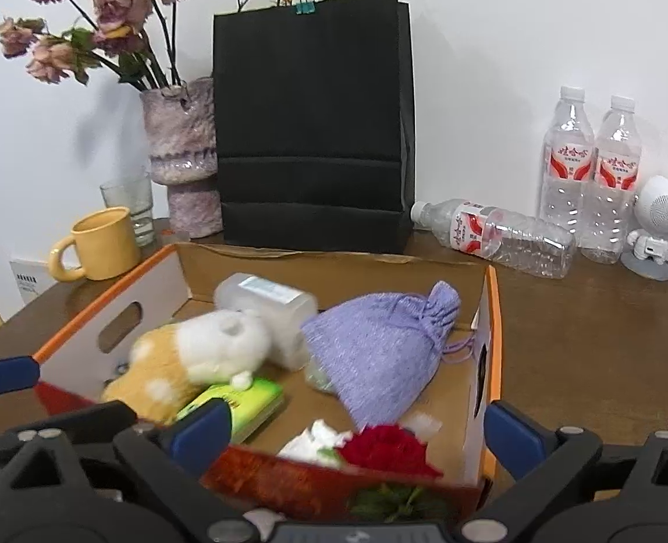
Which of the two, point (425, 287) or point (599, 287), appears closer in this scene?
point (425, 287)

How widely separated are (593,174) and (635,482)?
52.5 cm

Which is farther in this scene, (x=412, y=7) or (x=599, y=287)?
(x=412, y=7)

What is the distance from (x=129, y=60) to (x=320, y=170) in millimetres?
345

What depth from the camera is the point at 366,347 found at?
11.90 inches

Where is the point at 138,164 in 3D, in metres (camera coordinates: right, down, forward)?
(-0.385, -0.213, 0.773)

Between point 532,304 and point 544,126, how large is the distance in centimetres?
25.6

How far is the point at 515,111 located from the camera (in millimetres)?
517

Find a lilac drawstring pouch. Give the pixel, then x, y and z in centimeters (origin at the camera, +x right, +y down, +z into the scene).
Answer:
(380,341), at (3.3, 5.0, 30.6)

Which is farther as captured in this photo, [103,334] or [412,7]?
[412,7]

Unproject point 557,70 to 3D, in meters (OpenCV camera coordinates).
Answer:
(0.287, -0.271, 0.470)

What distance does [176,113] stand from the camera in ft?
1.818

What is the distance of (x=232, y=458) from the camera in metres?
0.211

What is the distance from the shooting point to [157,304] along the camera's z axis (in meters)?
0.425

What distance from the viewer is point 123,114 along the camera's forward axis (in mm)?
733

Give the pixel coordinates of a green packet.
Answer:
(235,404)

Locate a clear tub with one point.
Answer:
[272,304]

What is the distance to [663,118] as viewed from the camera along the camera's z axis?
43.4 centimetres

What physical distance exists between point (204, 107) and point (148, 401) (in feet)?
1.469

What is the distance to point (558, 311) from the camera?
0.414 metres
